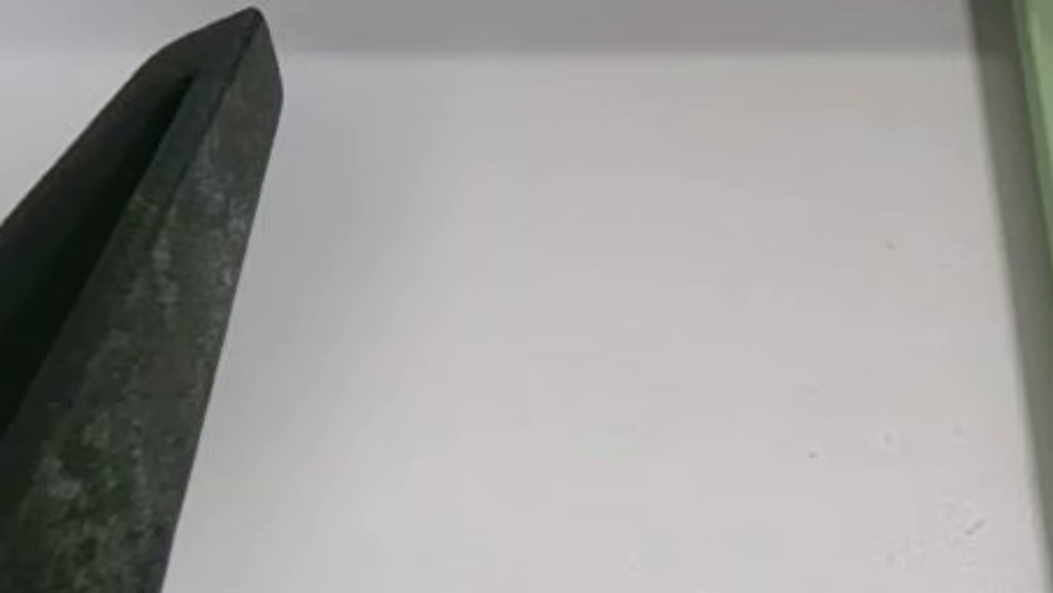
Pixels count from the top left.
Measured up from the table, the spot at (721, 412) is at 0 centimeters.
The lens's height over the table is 30 centimeters.
